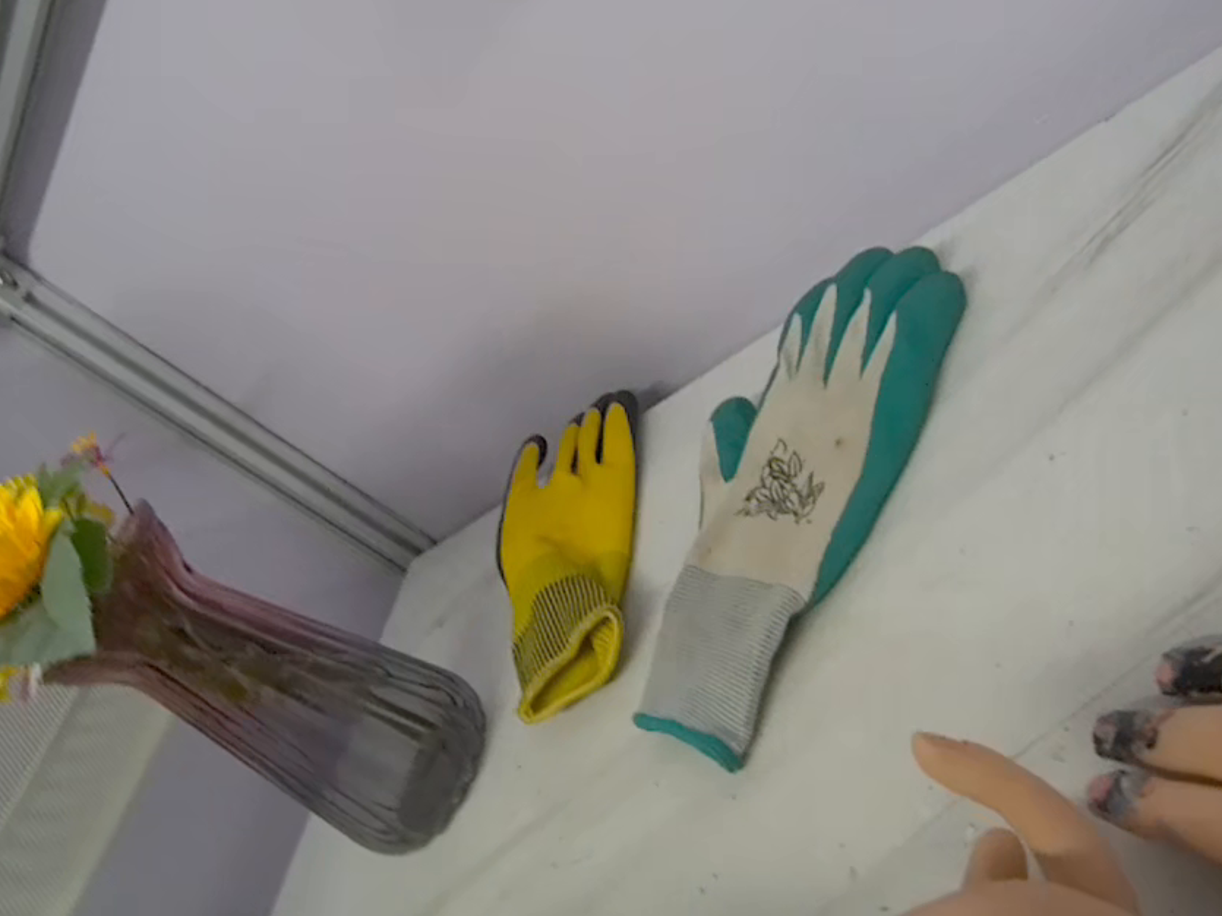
Question: how long is the thing, the teal glove at pixel [810, 454]
No need to be exact. Reply in plain English.
Answer: 22 centimeters end to end.

Question: Which of the yellow glove at pixel [575, 502] or the teal glove at pixel [810, 454] is the shorter distance from the camera? Reply in plain English.
Answer: The teal glove is closer to the camera.

Question: Give an estimate of the distance between the yellow glove at pixel [575, 502] and the teal glove at pixel [810, 454]. No need to be exact. Reply in plain English.
Answer: 19 centimeters or so.

